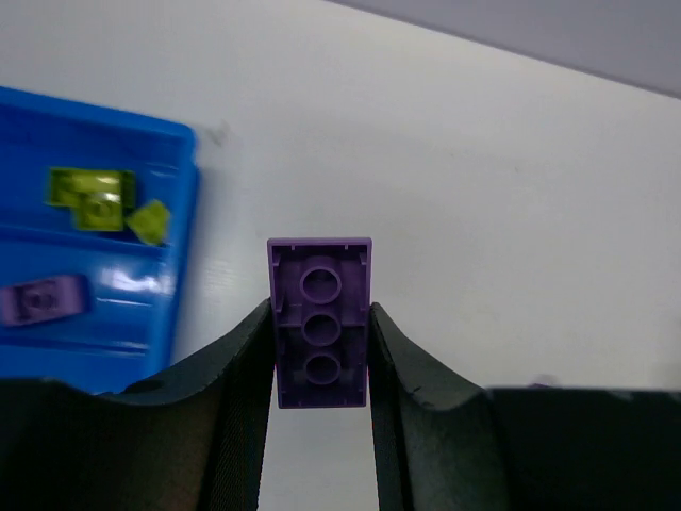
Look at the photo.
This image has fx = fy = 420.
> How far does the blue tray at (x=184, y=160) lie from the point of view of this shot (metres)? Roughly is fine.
approx. 0.31m
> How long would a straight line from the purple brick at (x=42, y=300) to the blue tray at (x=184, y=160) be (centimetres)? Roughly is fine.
approx. 16cm
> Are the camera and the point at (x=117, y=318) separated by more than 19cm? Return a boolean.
true
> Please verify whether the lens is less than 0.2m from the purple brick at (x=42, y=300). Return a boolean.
false
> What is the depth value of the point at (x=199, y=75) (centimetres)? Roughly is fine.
approx. 40cm
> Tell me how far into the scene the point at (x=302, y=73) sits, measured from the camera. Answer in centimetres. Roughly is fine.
approx. 43cm
